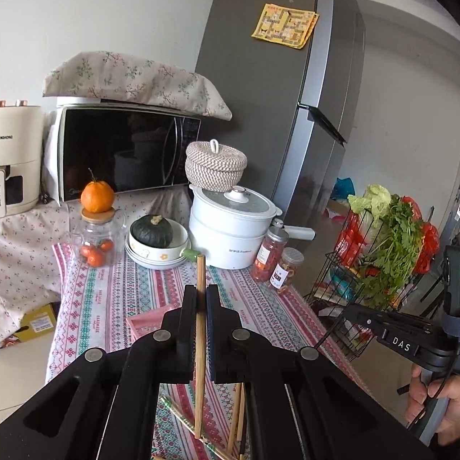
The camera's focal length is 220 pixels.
<question>If a gripper can open just wide enough to grasp the white pot at pixel (229, 225), can it open wide enough to grasp the squash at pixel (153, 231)? Answer in JSON.</question>
<answer>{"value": "yes"}</answer>
<question>Does the squash come after or before the image centre in a left-to-right scan? Answer in JSON.</question>
<answer>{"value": "before"}</answer>
<question>Set down on a tray, which would leave less free space on it, the squash or the white pot at pixel (229, 225)? Answer in JSON.</question>
<answer>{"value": "the white pot"}</answer>
